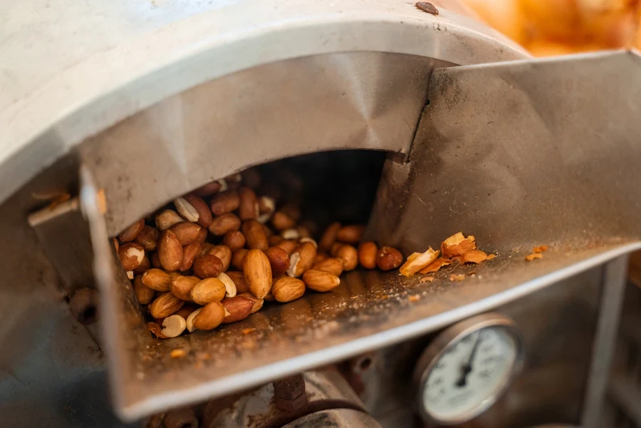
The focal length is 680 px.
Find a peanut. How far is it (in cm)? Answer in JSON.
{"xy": [257, 272], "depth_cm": 26.5}
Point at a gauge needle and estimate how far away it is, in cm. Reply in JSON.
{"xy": [468, 364], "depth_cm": 36.6}
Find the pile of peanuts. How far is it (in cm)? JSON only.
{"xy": [235, 257], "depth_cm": 28.6}
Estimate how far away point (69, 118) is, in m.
0.203
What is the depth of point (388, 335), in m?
0.192
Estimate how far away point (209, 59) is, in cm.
21.3
